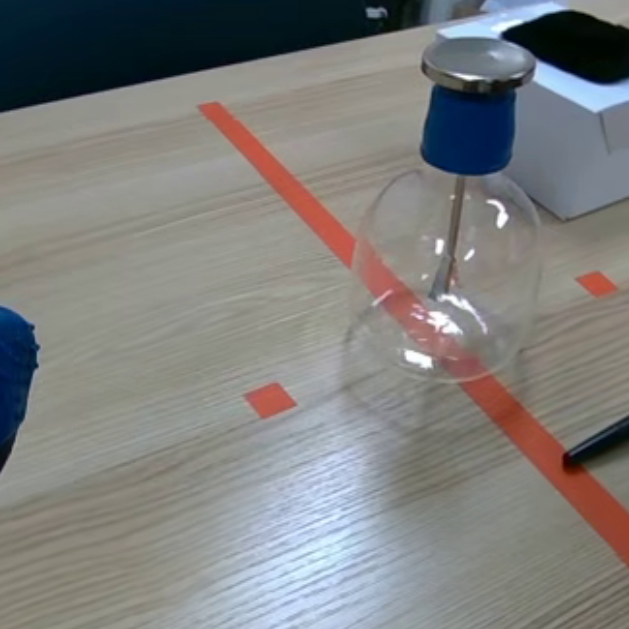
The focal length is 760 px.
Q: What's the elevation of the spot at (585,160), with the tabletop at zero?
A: Around 4.3 centimeters
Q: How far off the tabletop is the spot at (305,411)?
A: Around 0.0 centimeters
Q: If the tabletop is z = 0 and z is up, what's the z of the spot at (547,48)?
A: Around 8.2 centimeters
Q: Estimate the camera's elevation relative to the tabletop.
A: Around 27.9 centimeters
